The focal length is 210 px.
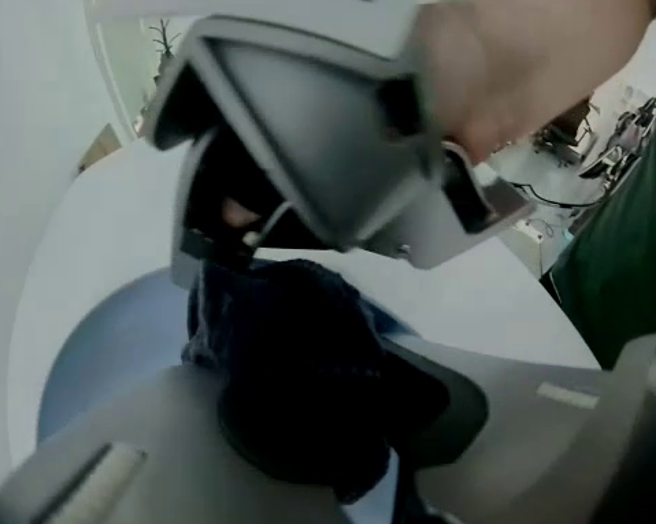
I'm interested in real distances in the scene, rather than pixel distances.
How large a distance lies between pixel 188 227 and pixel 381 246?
3.46 inches

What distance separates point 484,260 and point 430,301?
72mm

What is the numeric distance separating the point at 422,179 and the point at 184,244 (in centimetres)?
10.1

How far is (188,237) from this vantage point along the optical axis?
83mm

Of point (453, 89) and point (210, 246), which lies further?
point (210, 246)

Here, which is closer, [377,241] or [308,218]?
[308,218]

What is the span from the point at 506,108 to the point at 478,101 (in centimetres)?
1.9

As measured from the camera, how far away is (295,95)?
4.1cm

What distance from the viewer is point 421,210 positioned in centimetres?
8.3

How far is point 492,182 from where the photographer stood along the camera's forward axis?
9.5 centimetres

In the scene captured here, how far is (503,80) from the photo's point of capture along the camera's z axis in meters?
0.046

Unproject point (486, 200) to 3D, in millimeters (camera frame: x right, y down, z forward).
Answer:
(88, -32, 93)

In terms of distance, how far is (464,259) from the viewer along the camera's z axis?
16.3cm

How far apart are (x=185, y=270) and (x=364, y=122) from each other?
11.5cm

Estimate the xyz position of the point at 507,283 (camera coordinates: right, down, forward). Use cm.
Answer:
(15.6, 2.5, 14.7)

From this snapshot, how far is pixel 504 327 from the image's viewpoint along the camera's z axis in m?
0.131

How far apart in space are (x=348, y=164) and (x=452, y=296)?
0.472 ft

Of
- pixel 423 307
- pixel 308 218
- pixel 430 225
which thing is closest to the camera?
pixel 308 218

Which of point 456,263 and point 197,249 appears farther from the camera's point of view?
point 456,263

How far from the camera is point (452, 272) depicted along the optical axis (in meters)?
0.157

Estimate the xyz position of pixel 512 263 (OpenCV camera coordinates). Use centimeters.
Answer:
(17.5, 0.7, 15.6)

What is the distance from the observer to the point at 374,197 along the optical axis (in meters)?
0.057

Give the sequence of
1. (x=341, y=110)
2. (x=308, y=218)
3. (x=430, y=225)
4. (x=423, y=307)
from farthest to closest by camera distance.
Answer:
1. (x=423, y=307)
2. (x=430, y=225)
3. (x=308, y=218)
4. (x=341, y=110)
